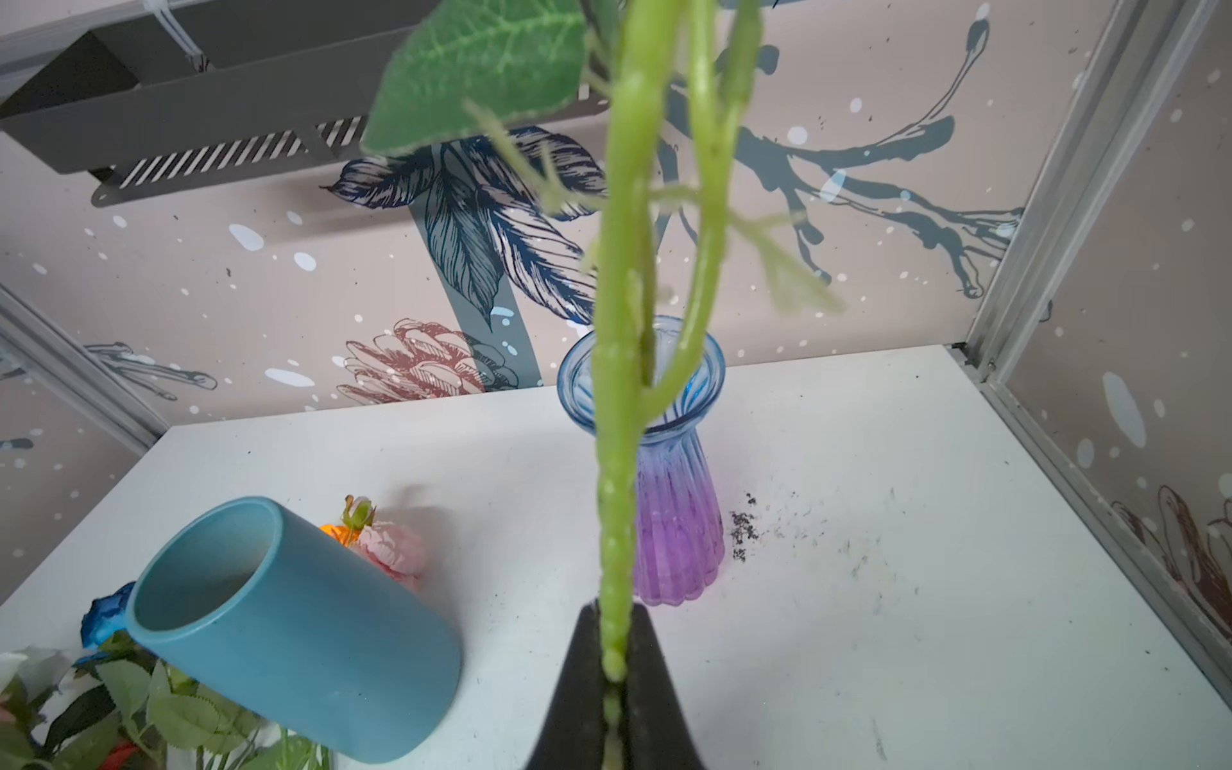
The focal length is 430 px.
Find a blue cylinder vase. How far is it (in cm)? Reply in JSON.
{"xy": [271, 613], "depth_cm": 21.1}
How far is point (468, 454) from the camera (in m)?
0.534
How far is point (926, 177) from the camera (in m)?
0.431
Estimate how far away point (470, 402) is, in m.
0.599
